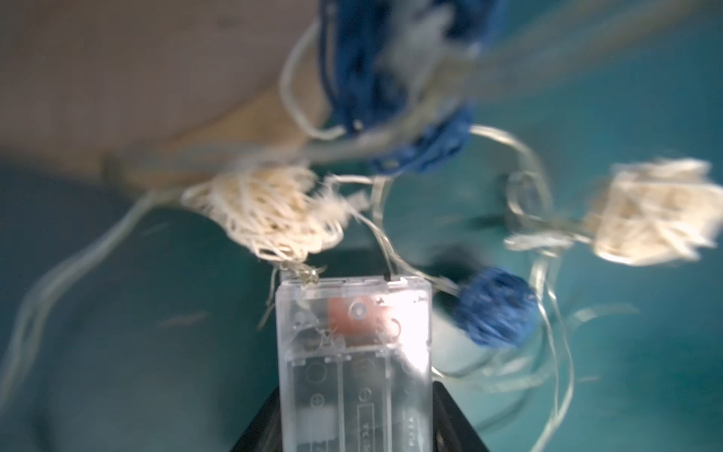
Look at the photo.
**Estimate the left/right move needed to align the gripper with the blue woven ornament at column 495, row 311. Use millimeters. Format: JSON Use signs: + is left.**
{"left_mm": -54}

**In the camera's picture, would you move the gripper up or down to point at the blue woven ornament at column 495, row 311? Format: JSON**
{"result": "up"}

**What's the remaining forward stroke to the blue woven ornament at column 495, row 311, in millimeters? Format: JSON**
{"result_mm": 14}

